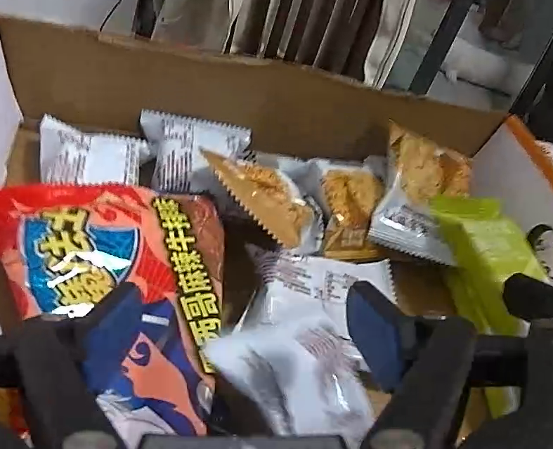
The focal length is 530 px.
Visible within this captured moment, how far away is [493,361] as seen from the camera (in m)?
0.095

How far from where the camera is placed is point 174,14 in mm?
994

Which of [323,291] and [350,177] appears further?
[350,177]

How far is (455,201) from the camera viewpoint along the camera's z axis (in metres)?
0.276

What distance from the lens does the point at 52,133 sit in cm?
24.3

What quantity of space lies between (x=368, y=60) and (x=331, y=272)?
1016mm

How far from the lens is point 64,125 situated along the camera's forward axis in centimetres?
24.7

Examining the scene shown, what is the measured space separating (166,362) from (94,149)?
11.4 cm

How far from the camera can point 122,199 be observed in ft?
0.690

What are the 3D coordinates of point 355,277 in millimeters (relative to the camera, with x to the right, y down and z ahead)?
(37, 25, 246)

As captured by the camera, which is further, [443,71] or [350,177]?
[443,71]

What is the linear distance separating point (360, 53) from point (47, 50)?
1016mm

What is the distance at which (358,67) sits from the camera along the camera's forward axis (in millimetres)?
1173

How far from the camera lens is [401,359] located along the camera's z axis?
0.103 meters

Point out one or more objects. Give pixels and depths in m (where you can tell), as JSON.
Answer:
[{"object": "large red snack bag", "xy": [114, 246], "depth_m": 0.195}, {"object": "white packet", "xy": [290, 365]}, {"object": "cardboard box", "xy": [185, 70], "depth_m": 0.261}]

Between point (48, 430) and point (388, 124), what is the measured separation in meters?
0.277

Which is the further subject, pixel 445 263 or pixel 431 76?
pixel 431 76

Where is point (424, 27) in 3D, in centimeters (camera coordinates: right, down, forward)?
(62.2, -80.1, 200.8)
